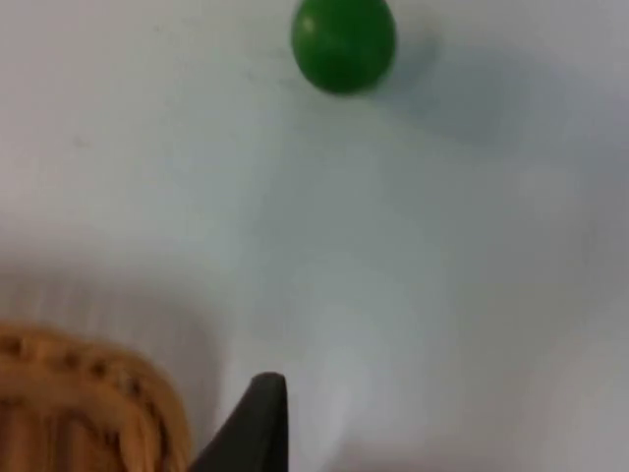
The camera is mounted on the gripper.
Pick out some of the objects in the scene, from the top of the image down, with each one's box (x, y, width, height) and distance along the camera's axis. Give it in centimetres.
- green ball: [291, 0, 105, 94], 23.9 cm
- brown wicker basket: [0, 324, 191, 148], 22.7 cm

